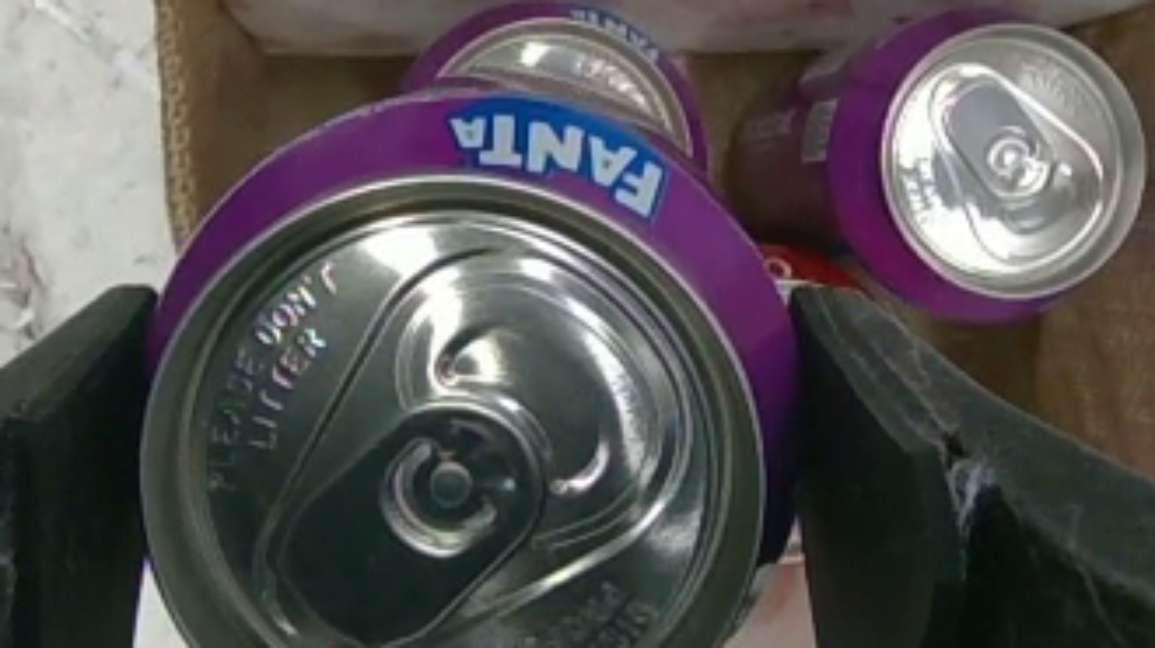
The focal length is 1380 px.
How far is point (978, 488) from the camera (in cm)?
9.1
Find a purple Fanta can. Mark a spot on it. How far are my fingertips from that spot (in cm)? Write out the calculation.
Where the fingertips would meet: at (482, 309), depth ~ 14.9 cm
Purple Fanta can: at (575, 54), depth ~ 26.5 cm
Forward = object depth - fingertip depth = 26.5 - 14.9 = 11.6 cm
Right of the fingertips ~ 1.3 cm
Down from the fingertips ~ -3.5 cm
Total distance = sqrt(forward**2 + right**2 + down**2) = sqrt(11.6**2 + 1.3**2 + (-3.5)**2) = 12.2 cm
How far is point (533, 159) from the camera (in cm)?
12.3
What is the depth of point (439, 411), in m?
0.117
